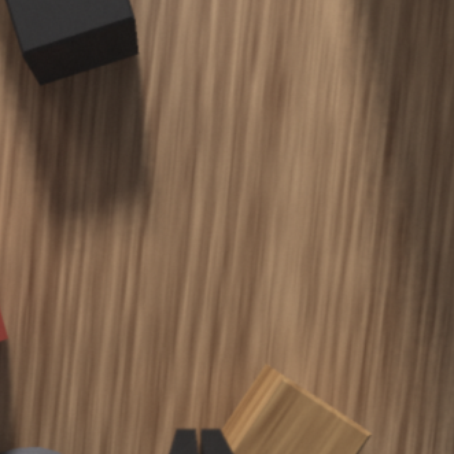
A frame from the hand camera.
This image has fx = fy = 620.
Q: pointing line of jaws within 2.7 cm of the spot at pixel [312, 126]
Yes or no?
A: no
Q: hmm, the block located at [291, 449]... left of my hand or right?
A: right
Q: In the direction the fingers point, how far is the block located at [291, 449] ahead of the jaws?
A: 4.3 cm
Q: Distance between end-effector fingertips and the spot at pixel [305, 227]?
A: 11.3 cm
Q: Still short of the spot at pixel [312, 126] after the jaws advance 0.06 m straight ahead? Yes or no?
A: yes
